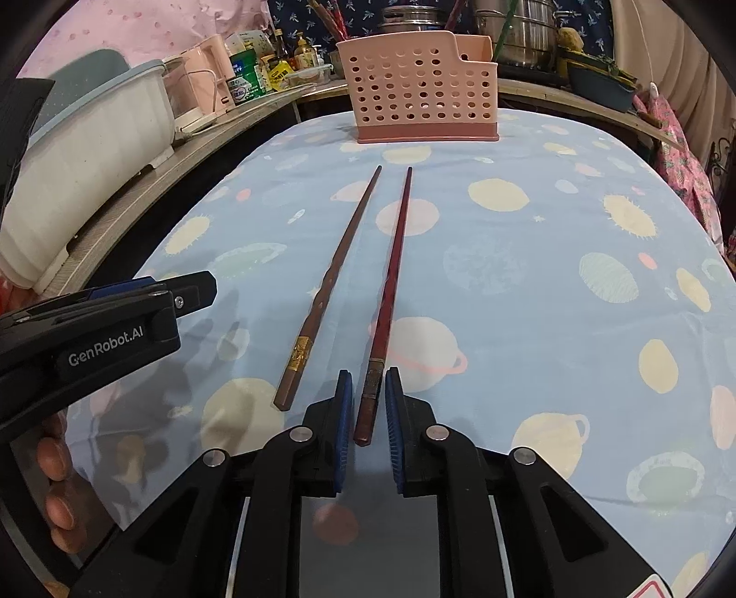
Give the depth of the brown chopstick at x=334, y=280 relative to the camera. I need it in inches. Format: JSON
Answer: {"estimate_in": 6.9}
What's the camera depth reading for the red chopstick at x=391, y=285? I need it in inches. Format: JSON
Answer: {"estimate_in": 6.4}
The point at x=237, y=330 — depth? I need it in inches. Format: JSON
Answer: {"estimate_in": 6.5}
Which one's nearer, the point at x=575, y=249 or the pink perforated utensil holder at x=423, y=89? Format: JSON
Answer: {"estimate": "point at x=575, y=249"}
